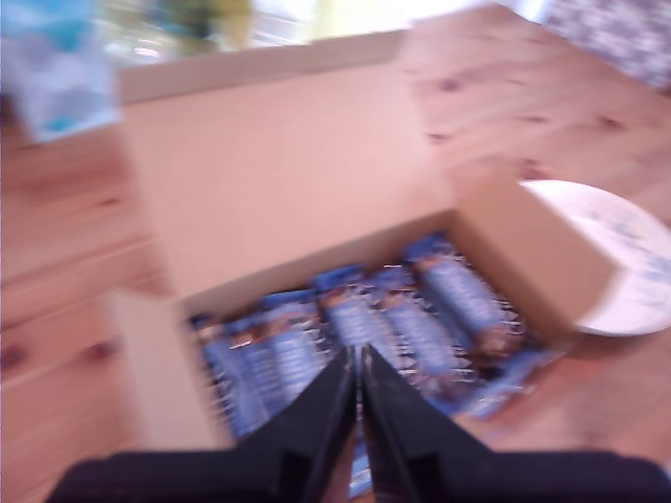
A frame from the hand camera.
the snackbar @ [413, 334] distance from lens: 33.5 cm
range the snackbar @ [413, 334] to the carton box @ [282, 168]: 14.8 cm
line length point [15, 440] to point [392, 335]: 24.5 cm
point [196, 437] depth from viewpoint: 23.6 cm
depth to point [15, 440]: 28.8 cm
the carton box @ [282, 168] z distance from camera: 32.4 cm
